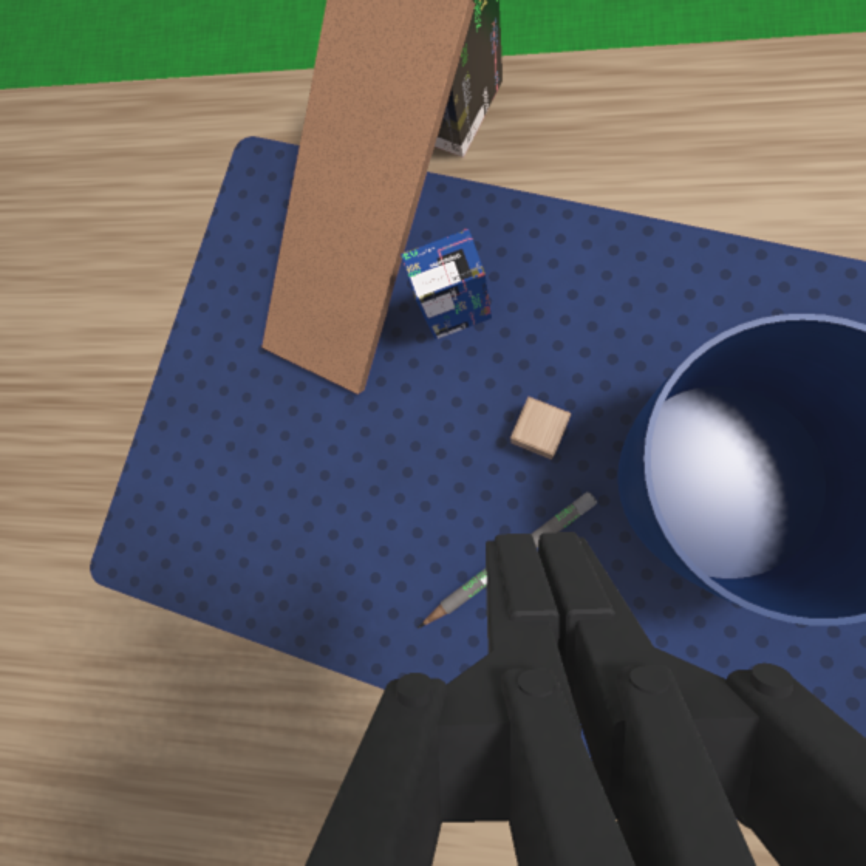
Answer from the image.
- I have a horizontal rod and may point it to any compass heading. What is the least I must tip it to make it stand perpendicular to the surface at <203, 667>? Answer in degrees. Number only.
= 90
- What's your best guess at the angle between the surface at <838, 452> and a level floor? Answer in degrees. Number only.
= 85
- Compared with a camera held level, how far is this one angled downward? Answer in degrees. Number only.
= 79
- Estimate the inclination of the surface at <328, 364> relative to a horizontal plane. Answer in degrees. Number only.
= 32
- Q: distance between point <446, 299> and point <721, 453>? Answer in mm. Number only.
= 171
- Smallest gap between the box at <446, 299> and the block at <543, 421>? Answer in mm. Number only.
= 56
